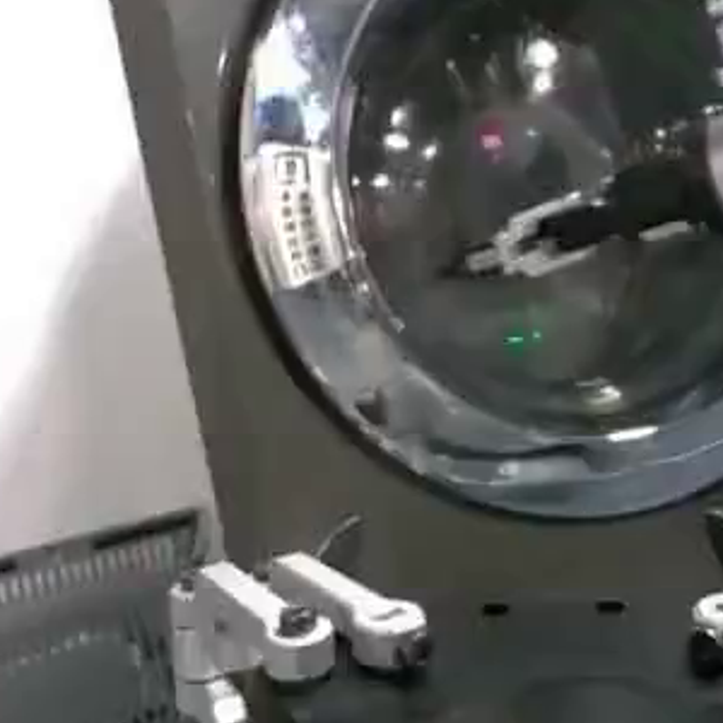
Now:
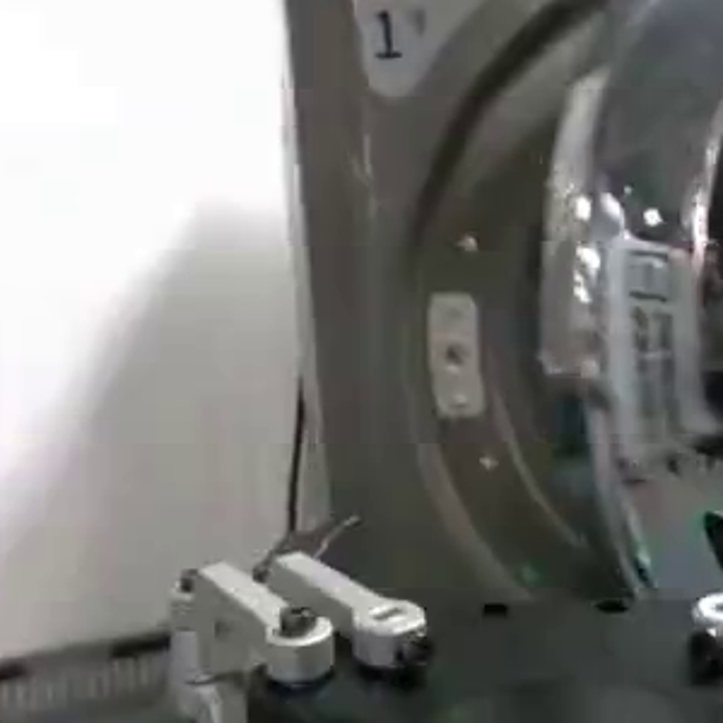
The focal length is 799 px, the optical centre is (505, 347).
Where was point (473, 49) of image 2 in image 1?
out of view
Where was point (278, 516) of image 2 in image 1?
hidden
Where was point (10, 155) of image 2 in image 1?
out of view
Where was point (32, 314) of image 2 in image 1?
out of view
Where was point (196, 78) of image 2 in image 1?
hidden
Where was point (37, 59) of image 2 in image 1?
out of view
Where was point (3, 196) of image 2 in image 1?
out of view
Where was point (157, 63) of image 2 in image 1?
out of view
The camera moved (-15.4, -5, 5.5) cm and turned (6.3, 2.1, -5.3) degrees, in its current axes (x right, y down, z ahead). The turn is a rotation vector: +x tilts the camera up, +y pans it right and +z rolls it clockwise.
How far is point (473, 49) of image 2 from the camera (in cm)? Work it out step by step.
In image 1: out of view, so can't triangulate
Depth ≈ 55.7 cm
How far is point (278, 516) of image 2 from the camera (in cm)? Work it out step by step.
In image 1: hidden, so can't triangulate
Depth ≈ 146.0 cm
